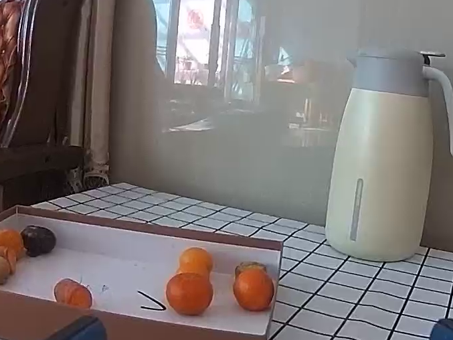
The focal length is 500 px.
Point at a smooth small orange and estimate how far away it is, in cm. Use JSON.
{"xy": [190, 292], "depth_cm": 44.0}
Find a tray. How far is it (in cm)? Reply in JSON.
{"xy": [123, 262], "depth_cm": 54.9}
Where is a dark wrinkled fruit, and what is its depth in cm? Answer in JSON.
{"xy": [38, 240], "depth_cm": 52.4}
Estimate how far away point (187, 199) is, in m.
0.851
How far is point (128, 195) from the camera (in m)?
0.842
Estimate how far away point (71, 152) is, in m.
0.883
